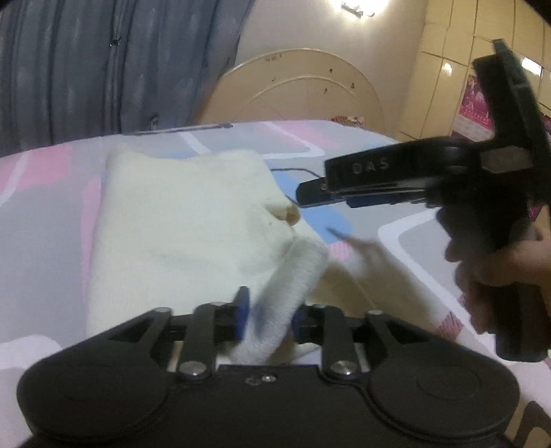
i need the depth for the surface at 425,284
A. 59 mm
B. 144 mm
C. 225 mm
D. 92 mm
C. 225 mm
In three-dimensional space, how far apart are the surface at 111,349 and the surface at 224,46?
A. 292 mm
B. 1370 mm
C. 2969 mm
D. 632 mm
B. 1370 mm
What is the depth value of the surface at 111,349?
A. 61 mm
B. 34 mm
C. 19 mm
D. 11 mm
A. 61 mm
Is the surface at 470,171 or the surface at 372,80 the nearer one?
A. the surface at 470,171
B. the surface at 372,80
A. the surface at 470,171
